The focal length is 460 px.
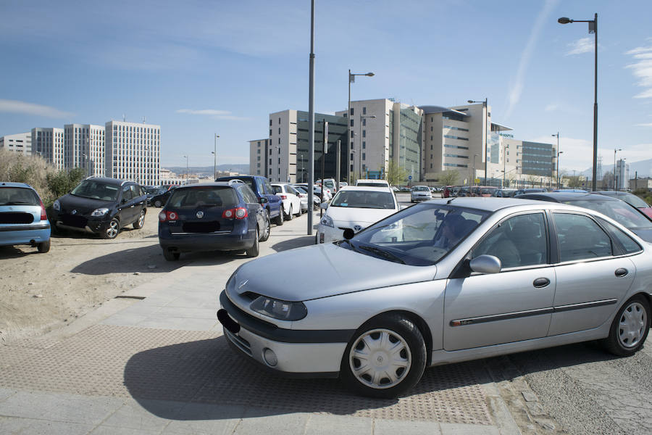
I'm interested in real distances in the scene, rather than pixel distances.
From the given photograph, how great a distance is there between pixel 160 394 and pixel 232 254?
6880 millimetres

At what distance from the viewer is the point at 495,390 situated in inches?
147

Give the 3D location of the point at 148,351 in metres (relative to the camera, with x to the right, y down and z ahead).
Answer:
(-1.68, 1.27, 4.36)

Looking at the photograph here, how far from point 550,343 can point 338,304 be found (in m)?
2.12

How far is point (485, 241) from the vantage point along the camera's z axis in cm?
386

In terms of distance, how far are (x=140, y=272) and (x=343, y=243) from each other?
496 cm

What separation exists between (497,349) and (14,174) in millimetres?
21910

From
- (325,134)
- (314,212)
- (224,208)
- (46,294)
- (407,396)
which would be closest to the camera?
(407,396)

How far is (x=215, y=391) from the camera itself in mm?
3537

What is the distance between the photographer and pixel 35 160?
2605cm

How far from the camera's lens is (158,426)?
3.02m

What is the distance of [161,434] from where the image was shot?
292 centimetres

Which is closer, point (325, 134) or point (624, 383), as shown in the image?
point (624, 383)

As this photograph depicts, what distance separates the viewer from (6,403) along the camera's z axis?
3.30 metres

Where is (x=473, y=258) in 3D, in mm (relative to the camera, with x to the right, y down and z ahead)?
(1190, 331, 3730)

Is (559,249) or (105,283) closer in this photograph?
(559,249)

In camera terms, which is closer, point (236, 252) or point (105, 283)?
point (105, 283)

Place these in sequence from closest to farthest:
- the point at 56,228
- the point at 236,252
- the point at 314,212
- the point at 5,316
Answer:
the point at 5,316
the point at 236,252
the point at 56,228
the point at 314,212

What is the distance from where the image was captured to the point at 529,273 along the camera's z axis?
391cm

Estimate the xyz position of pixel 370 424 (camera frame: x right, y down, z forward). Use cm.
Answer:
(30, 139, 310)

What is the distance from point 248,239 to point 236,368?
204 inches

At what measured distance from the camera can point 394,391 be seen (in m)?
3.43

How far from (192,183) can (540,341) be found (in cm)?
707
